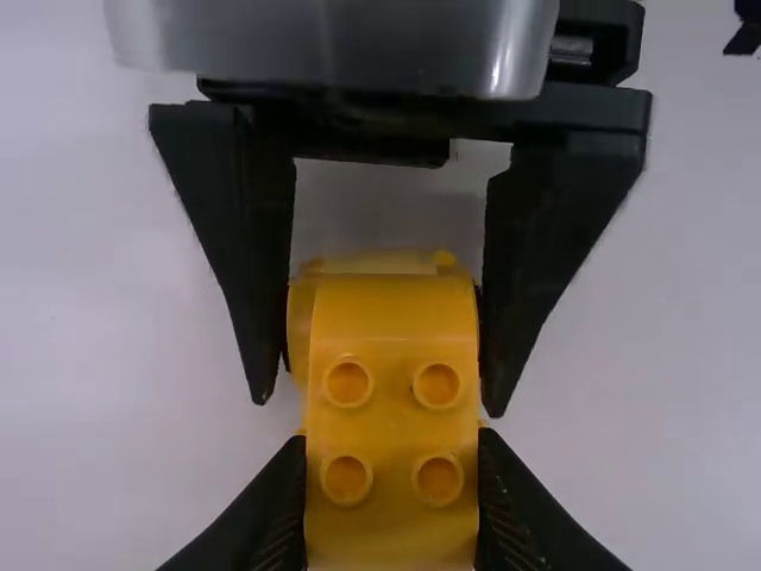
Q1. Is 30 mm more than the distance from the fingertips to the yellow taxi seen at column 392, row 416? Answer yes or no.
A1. yes

